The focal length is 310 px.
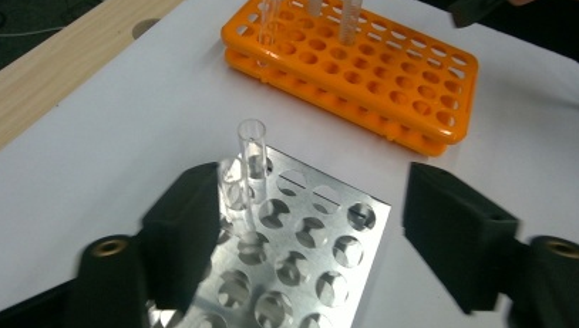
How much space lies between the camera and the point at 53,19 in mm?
1242

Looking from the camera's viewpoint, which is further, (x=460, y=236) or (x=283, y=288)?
(x=283, y=288)

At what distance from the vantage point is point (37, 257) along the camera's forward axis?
0.710 feet

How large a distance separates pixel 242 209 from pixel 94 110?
0.201 metres

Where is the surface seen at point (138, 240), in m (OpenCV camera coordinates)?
(-0.033, 0.017, 0.068)

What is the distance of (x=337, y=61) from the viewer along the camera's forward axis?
290 millimetres

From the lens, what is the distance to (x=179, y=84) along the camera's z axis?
31.1 cm

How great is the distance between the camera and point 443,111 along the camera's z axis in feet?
0.911

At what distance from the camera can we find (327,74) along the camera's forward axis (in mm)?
278

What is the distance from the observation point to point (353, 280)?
169 millimetres

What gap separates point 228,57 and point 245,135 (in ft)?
0.597

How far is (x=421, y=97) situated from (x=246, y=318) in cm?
23.7

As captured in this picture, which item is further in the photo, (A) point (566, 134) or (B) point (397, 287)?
(A) point (566, 134)

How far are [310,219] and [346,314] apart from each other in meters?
0.053

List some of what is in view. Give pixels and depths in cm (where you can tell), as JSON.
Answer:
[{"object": "clear glass tube", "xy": [251, 169]}, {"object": "metal rack", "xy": [303, 254], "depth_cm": 17.1}]

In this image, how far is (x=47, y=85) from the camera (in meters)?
0.313

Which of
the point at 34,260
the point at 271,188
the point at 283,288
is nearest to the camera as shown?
the point at 283,288

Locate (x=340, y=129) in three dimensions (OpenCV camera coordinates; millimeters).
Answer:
(51, -34, 312)
